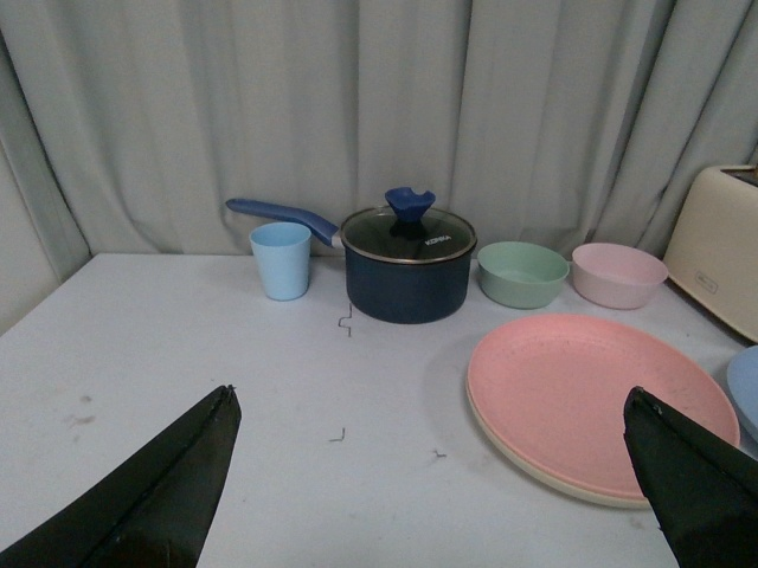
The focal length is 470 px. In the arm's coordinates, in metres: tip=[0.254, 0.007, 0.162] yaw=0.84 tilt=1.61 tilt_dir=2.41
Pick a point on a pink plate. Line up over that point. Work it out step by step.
Pink plate: pixel (592, 398)
Where the gripper would land: below the picture
Offset right in the picture ≈ 0.208 m
Offset up in the picture ≈ 0.277 m
Picture right, in the arm's axes = (cos(yaw), sin(yaw)) = (cos(0.84), sin(0.84)) = (0.667, 0.745)
Picture up, in the arm's axes = (-sin(yaw), cos(yaw)) = (-0.745, 0.667)
Move = offset right × picture right + offset up × picture up = 0.208 × (0.667, 0.745) + 0.277 × (-0.745, 0.667) = (-0.068, 0.340) m
New position = tip + move = (0.254, 0.007) + (-0.068, 0.340) = (0.186, 0.347) m
Distance to move = √((-0.068)² + 0.340²) = 0.347 m
Lined up to begin with (within 0.02 m)? 0.347 ≥ 0.02, so no
